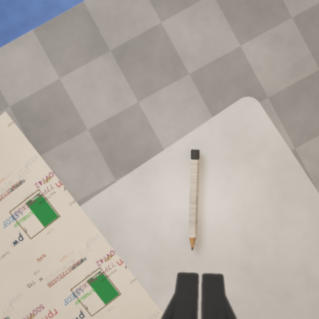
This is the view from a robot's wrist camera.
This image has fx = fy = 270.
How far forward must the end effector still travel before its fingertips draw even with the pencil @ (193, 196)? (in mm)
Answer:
152mm
